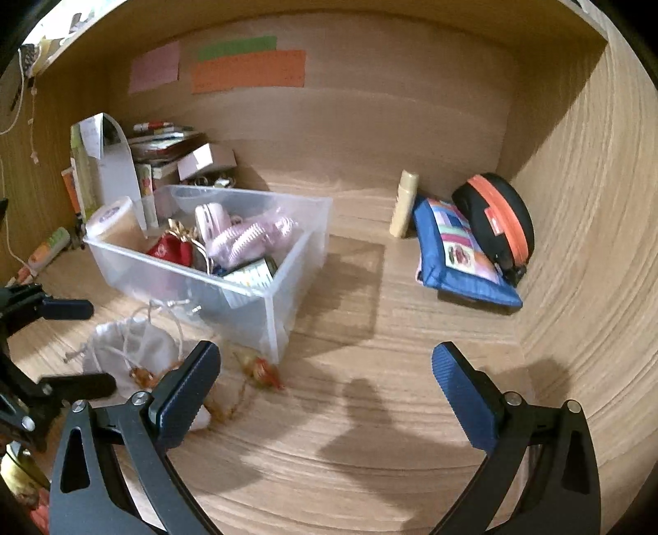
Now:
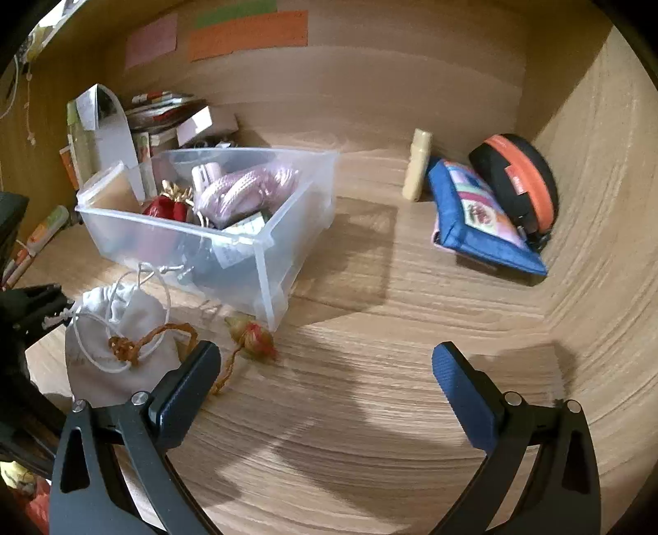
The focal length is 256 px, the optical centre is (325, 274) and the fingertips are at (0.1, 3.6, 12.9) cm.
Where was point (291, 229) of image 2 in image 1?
[292, 276]
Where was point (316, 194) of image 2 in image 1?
[313, 241]
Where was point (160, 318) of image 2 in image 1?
[173, 351]
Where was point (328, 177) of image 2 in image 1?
[323, 223]
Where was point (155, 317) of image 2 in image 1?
[169, 350]
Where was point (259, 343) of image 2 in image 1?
[266, 375]
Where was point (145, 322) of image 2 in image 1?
[160, 354]
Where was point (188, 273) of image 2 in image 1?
[197, 310]
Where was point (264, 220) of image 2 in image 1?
[268, 267]
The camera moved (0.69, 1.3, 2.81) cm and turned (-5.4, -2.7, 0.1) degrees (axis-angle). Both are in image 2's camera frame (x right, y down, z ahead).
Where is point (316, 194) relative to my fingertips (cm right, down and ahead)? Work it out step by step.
In image 1: (313, 241)
Lens distortion: too large to triangulate
Depth by eye ≈ 19.8 cm
Right of the camera ≈ -0.7 cm
Down from the camera ≈ -6.4 cm
Offset = (right, down, depth) − fingertips = (-0.7, -6.4, 19.8) − (0.1, 3.6, 12.9) = (-0.8, -10.0, 6.9) cm
Between the fingers? no
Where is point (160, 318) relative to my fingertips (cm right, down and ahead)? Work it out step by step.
In image 1: (173, 351)
Lens distortion: too large to triangulate
Depth by eye ≈ 13.8 cm
Right of the camera ≈ -10.6 cm
Down from the camera ≈ 2.9 cm
Offset = (right, down, depth) − fingertips = (-10.6, 2.9, 13.8) − (0.1, 3.6, 12.9) = (-10.7, -0.7, 0.9) cm
Between the fingers? no
